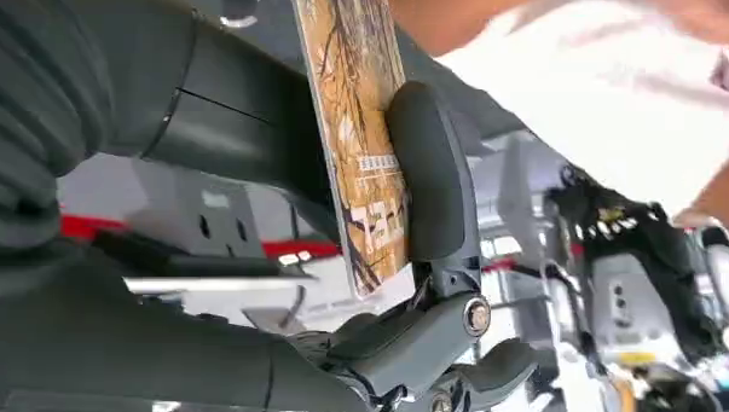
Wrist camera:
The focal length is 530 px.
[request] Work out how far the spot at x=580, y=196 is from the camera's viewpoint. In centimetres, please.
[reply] 174.4 centimetres
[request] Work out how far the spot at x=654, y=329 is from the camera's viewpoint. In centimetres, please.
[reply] 144.5 centimetres
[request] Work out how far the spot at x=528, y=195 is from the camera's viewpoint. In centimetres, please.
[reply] 353.7 centimetres
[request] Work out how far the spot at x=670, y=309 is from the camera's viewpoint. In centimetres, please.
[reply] 142.9 centimetres
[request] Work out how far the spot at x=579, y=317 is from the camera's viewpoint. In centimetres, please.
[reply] 176.5 centimetres
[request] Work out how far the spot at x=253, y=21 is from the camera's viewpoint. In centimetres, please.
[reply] 204.4 centimetres
